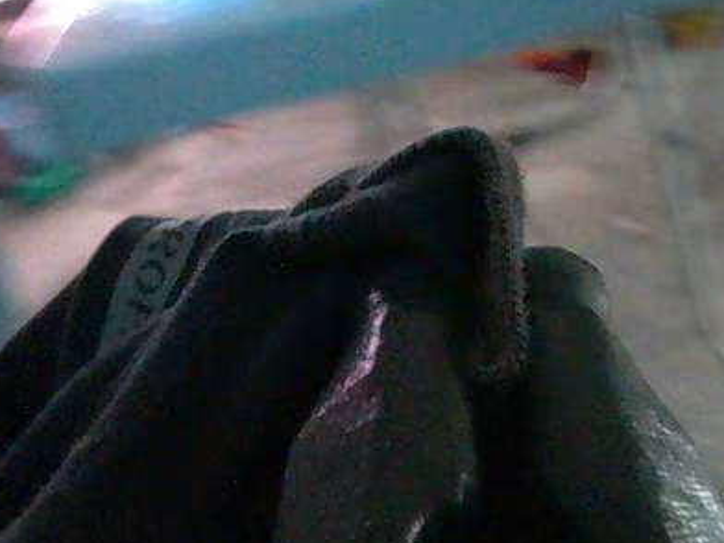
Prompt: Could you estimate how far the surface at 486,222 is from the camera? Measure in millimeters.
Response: about 80 mm

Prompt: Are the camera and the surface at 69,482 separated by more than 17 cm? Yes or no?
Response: no

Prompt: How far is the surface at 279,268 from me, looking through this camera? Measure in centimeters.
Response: about 9.4 cm

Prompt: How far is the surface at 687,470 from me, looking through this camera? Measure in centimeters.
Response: about 5.9 cm

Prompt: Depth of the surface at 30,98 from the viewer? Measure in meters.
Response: about 0.332 m

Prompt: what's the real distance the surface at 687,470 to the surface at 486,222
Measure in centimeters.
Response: about 3.3 cm

